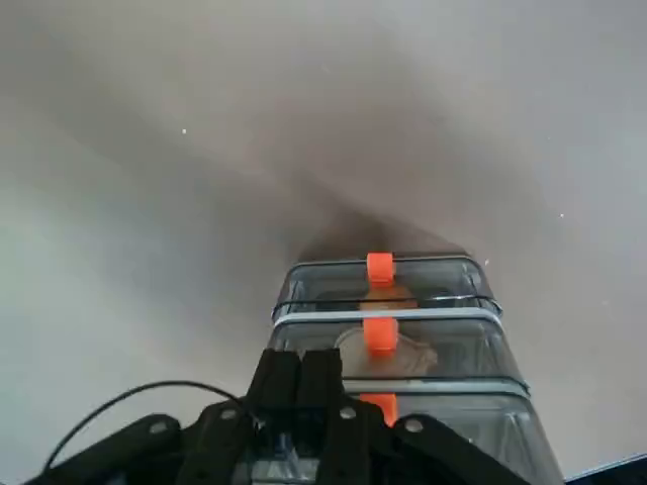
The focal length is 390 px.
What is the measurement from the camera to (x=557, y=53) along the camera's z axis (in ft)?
0.608

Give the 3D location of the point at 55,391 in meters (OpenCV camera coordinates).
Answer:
(-0.274, 0.146, 0.391)

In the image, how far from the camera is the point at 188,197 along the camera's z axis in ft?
0.824

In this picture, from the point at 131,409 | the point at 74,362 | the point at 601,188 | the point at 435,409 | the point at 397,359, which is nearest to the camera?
the point at 435,409

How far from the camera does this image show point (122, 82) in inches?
8.48

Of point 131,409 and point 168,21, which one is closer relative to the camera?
point 168,21

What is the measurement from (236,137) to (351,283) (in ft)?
0.360

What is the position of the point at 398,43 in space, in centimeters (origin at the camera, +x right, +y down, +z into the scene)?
(3.5, -10.0, 19.1)

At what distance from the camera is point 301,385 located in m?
0.119

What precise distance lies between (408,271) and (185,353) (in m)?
0.210

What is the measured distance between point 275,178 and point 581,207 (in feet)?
0.594

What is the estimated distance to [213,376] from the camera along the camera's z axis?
0.349 metres

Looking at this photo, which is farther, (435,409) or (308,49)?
(308,49)

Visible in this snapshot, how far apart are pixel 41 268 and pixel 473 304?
0.313m

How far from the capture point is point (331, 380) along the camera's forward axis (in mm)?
121

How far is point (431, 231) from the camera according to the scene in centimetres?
24.6

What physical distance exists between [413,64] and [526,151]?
0.078 metres

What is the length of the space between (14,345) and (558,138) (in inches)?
18.16

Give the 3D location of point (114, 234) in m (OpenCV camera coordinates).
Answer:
(-0.149, -0.008, 0.274)

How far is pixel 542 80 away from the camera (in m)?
0.192

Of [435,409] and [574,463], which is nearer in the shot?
[435,409]

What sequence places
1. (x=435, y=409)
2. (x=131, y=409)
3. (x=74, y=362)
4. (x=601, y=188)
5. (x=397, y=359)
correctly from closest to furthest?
1. (x=435, y=409)
2. (x=397, y=359)
3. (x=601, y=188)
4. (x=74, y=362)
5. (x=131, y=409)

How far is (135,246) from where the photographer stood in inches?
10.94
